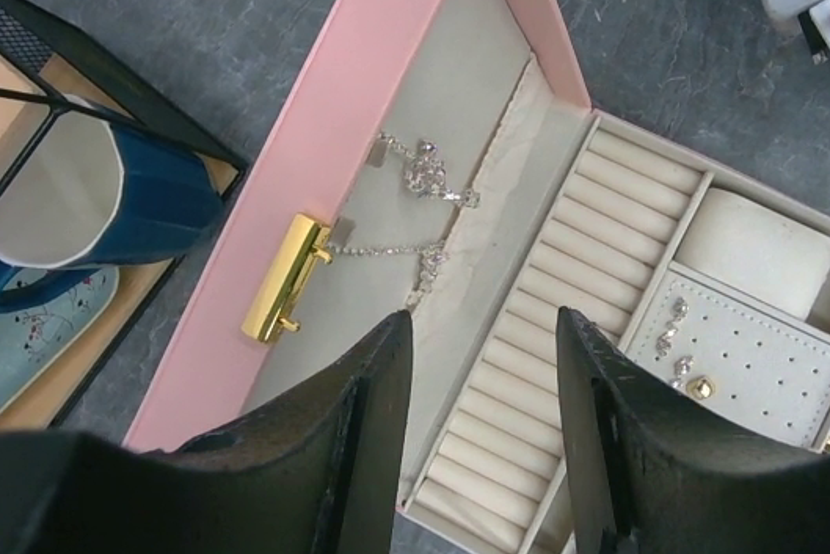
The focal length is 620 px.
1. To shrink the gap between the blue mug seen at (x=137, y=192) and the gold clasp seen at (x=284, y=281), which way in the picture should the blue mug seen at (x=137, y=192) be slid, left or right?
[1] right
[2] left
[1]
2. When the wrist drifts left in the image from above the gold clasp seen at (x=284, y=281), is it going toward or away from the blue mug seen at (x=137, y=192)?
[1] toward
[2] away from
[1]
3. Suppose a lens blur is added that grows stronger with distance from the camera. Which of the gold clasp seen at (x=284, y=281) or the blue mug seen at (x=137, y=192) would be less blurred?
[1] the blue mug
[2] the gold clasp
[2]
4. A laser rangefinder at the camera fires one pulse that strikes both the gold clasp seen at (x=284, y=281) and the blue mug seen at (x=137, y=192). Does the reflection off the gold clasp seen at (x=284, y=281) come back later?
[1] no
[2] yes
[1]
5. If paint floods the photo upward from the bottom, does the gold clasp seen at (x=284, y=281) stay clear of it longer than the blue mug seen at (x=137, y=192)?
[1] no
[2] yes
[1]
